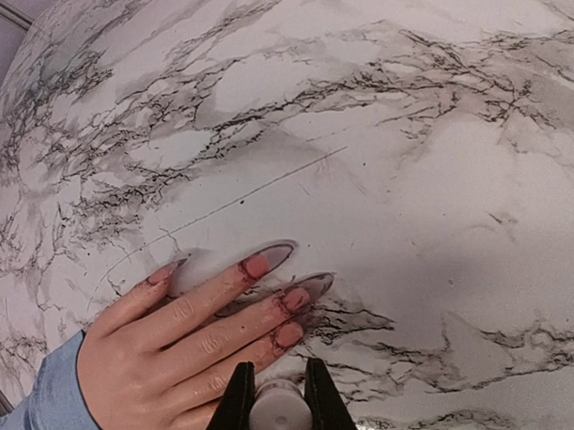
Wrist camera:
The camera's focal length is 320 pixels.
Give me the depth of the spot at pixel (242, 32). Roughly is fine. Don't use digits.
Twenty centimetres
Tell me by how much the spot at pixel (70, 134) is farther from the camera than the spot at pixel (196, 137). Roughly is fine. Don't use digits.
Seven centimetres
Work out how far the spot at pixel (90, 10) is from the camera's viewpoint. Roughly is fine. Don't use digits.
Thirty-five centimetres
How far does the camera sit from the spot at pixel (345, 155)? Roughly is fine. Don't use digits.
Sixteen centimetres
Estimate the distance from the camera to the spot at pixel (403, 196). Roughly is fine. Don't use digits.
Fourteen centimetres
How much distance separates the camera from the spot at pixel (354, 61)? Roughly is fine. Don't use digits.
Sixteen centimetres
